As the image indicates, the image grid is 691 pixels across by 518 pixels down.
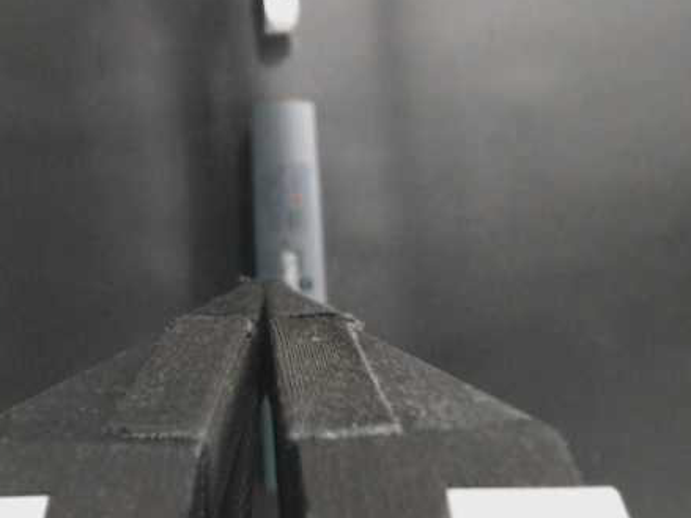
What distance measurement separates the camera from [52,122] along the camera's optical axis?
1.044 ft

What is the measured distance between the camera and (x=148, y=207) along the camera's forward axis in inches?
12.58

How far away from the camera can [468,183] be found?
33.3cm

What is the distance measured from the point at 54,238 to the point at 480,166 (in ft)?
0.462

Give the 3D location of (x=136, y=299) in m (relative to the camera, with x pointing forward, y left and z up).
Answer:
(0.313, 0.066, -0.013)

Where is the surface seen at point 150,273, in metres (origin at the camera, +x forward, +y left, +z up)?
(0.315, 0.062, -0.004)

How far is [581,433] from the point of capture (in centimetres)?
32.8

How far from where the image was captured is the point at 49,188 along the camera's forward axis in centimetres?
31.6

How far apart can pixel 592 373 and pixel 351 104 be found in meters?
0.118

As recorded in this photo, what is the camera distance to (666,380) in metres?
0.331

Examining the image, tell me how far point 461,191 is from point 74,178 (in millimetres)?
126

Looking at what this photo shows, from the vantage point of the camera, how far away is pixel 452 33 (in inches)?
13.35

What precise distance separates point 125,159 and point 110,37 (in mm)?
41

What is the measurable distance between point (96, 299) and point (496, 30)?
0.525 ft

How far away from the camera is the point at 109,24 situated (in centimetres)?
32.3

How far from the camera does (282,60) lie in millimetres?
330

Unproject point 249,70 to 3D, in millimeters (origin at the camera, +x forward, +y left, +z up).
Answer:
(328, 32, 62)

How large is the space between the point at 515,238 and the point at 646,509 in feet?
0.318
